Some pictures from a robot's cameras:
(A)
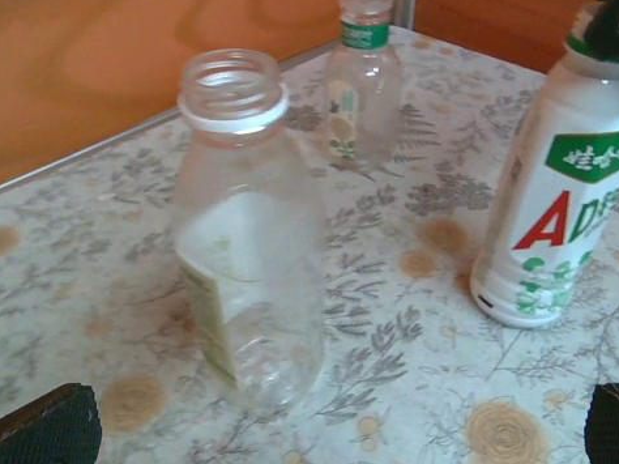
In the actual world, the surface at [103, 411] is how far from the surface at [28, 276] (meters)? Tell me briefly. Straight line: 0.141m.
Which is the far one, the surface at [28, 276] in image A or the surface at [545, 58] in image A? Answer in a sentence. The surface at [545, 58] in image A is further away.
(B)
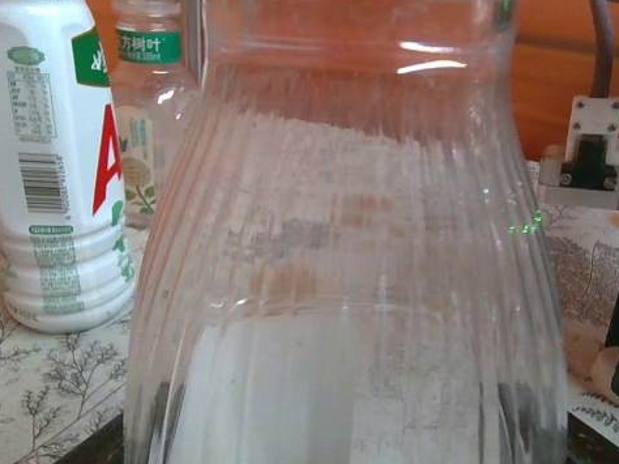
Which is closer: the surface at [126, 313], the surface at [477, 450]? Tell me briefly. The surface at [477, 450], I think.
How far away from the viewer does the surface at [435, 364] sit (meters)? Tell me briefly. Maybe 0.064m.
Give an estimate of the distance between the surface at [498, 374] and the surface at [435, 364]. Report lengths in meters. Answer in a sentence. I get 0.008m.
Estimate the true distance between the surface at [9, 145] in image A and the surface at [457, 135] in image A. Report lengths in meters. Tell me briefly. Around 0.444m, point to point.
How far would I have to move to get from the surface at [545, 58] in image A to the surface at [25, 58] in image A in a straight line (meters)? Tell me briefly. ~0.617m
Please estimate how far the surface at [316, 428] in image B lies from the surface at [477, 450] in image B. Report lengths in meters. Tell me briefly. Best guess: 0.020m.
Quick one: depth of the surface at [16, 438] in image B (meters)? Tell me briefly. Depth: 0.214m.
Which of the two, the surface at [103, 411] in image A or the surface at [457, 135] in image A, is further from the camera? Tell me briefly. Looks like the surface at [457, 135] in image A.
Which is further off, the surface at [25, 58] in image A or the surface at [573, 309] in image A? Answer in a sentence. The surface at [25, 58] in image A, it's more distant.
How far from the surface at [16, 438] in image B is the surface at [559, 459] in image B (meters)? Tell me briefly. Around 0.222m.
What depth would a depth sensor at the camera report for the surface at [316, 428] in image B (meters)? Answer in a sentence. The depth is 0.063m.
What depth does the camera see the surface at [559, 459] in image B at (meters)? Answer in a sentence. The camera is 0.065m from the surface at [559, 459] in image B.
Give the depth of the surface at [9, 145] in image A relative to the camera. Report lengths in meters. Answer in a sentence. It's 0.500m away.
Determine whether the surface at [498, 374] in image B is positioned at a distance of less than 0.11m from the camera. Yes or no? yes
